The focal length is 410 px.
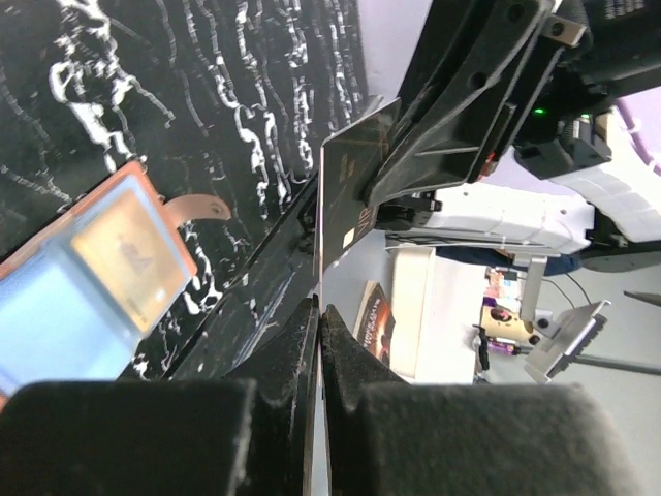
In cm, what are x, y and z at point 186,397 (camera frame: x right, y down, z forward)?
(-1.1, 1.2, 3.3)

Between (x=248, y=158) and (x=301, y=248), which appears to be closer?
(x=248, y=158)

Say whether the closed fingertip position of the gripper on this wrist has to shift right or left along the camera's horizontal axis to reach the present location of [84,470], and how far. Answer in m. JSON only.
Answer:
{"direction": "left", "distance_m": 0.016}

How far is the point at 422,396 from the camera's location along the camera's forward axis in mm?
33

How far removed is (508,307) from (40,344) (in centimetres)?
329.3

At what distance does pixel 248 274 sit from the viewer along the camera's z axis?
41.1 centimetres

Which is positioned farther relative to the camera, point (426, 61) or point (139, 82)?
point (139, 82)

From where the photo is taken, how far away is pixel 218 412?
0.032m

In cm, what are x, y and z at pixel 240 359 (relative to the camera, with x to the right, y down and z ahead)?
(-8.4, 10.9, 41.0)

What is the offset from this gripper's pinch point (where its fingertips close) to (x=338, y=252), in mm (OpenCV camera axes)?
(10, -18, 68)

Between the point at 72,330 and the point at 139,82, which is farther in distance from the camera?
the point at 139,82

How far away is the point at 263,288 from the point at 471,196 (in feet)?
0.907

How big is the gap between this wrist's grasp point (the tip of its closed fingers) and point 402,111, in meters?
0.117

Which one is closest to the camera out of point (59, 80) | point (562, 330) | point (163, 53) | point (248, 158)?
point (59, 80)

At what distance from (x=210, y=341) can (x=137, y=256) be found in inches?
5.01

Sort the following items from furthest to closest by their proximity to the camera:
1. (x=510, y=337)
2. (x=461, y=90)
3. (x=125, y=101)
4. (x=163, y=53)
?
(x=510, y=337), (x=163, y=53), (x=125, y=101), (x=461, y=90)

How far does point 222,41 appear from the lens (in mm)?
342

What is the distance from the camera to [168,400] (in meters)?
0.032

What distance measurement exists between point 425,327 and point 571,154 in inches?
27.28

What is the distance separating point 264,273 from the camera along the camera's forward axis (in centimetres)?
44.2

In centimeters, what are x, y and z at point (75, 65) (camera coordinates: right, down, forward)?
(-14.1, -10.6, 22.9)

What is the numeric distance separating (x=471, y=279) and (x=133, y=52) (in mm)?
2959

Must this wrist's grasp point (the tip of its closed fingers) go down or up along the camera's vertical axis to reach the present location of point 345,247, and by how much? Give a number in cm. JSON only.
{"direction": "up", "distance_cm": 2.1}

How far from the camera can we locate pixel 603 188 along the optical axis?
0.382 meters

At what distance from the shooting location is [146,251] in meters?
0.274

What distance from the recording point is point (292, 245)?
19.56 inches

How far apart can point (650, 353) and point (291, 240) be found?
115.40 inches
